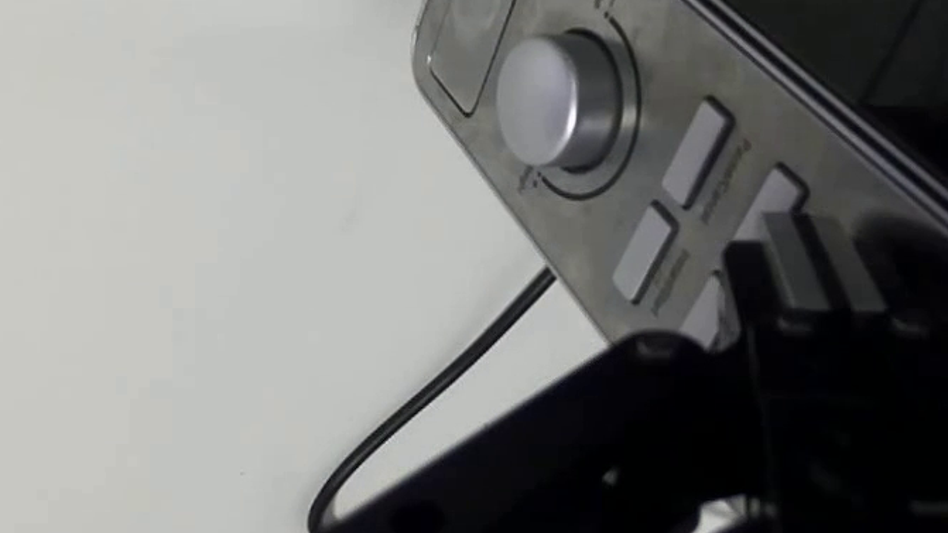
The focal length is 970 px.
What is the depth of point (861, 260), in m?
0.15
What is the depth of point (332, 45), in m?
0.28
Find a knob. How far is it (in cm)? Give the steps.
Location: (547, 103)
Opposite edges: (559, 34), (559, 170)
Size in the image = 170 - 34 = 136 px
Real size ≈ 3.0 cm
Depth = focal length * real size / size in the image = 970 * 3.0 / 136 = 21.4 cm
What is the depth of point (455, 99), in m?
0.26
